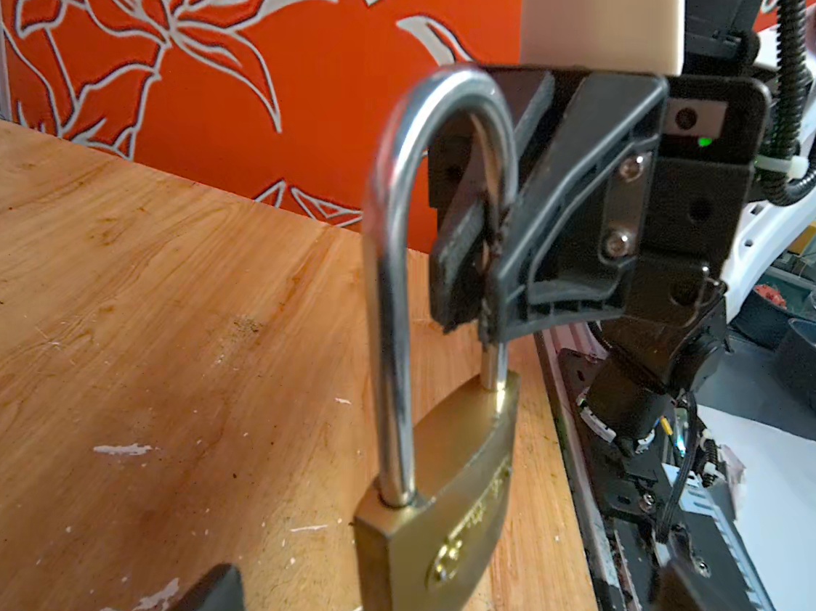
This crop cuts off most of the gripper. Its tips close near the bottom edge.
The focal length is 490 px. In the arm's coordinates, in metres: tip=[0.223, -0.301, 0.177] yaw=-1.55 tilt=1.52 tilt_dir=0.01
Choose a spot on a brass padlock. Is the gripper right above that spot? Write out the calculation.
Brass padlock: pixel (439, 537)
Going straight down, the gripper lands at: (436, 603)
Offset right in the picture ≈ -0.003 m
Offset up in the picture ≈ 0.006 m
Picture right, in the arm's axes = (cos(yaw), sin(yaw)) = (cos(-1.55), sin(-1.55)) = (0.021, -1.000)
Picture up, in the arm's axes = (-sin(yaw), cos(yaw)) = (1.000, 0.021)
Move = offset right × picture right + offset up × picture up = -0.003 × (0.021, -1.000) + 0.006 × (1.000, 0.021) = (0.006, 0.003) m
New position = tip + move = (0.223, -0.301) + (0.006, 0.003) = (0.229, -0.298) m
Length of the move = √(0.006² + 0.003²) = 0.007 m
Lined up (within 0.02 m)? 0.007 < 0.02, so yes
